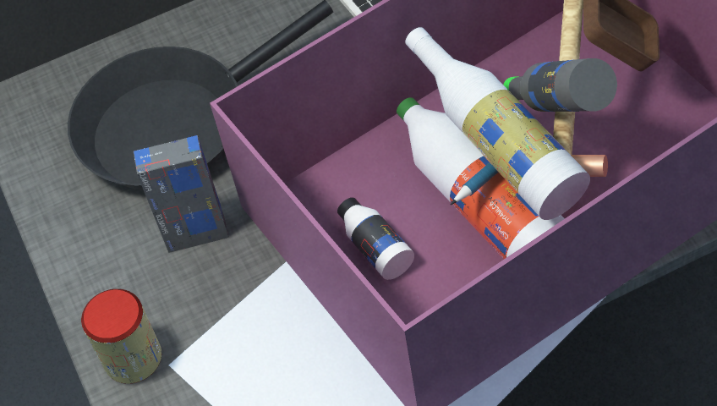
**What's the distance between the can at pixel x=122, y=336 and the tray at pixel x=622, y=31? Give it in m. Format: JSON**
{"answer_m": 0.73}

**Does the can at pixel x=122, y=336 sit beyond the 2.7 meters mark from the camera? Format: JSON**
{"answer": false}

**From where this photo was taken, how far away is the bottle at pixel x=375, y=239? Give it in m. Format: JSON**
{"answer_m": 1.79}

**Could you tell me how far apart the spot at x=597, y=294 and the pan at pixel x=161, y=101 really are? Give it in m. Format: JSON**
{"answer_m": 0.68}

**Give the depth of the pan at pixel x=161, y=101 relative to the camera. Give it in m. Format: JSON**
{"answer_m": 2.02}

